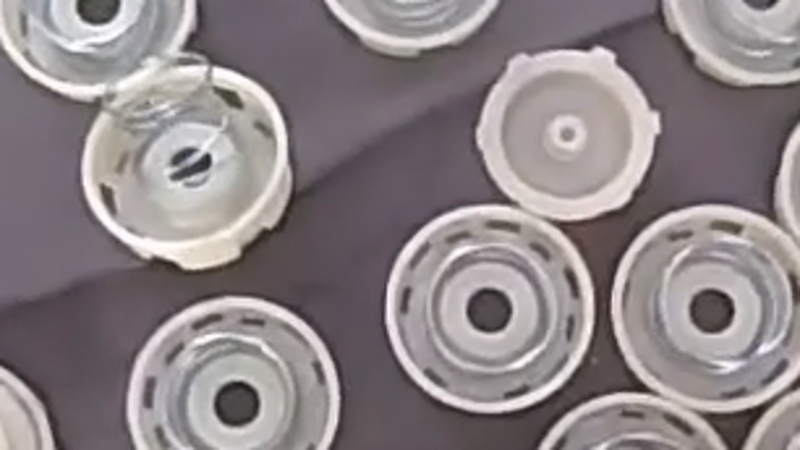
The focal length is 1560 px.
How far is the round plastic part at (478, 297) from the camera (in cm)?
48.0
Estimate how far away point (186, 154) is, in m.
0.47
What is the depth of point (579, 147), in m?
0.48
